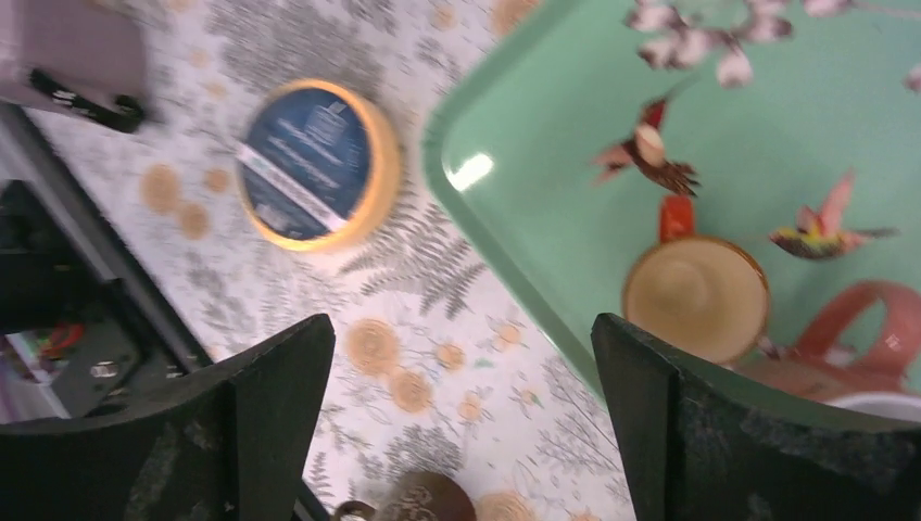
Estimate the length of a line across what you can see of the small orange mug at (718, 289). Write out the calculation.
Actual size ≈ 6.1 cm
Endpoints: (644, 253), (767, 314)
Apparent size = √((767 − 644)² + (314 − 253)²) = 137 px
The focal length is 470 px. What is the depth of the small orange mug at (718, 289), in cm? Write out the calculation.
Depth = focal length × actual size / apparent size = 470 × 6.1 / 137 = 20.9 cm
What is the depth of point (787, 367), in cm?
22.3
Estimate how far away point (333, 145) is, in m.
0.286
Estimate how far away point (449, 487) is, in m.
0.313
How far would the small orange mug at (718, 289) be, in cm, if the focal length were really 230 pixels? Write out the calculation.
Depth = focal length × actual size / apparent size = 230 × 6.1 / 137 = 10.2 cm
